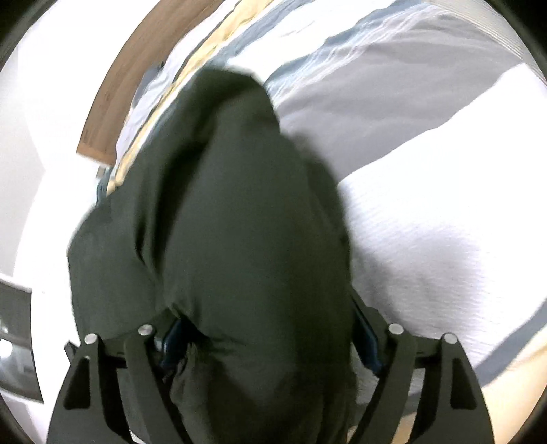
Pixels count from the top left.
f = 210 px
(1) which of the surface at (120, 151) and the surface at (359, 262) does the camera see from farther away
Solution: The surface at (120, 151).
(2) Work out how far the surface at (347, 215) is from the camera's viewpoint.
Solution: 14.5 centimetres.
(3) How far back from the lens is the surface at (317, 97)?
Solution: 19.6 centimetres.
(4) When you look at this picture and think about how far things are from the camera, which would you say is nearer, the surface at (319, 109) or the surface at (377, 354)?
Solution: The surface at (377, 354).
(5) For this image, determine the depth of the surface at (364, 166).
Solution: 14.5 centimetres.
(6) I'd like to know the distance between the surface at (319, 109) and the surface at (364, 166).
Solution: 9.2 centimetres.
